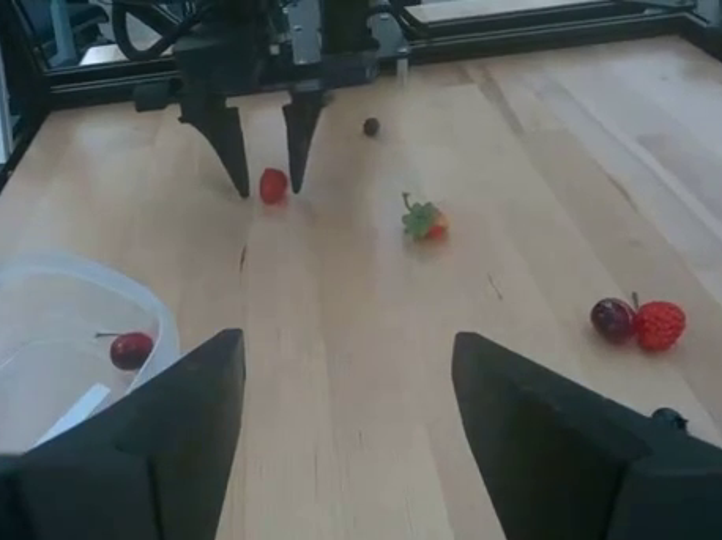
To crop this photo so the red cherry at (133,345) is cut out but the red strawberry at (658,315) stays in, which side should be trimmed: right or left?
Answer:
Left
Suppose someone rolled the red cherry at (133,345) directly at the red strawberry at (658,315). Would it head toward the left or right of the photo?
Answer:
Right
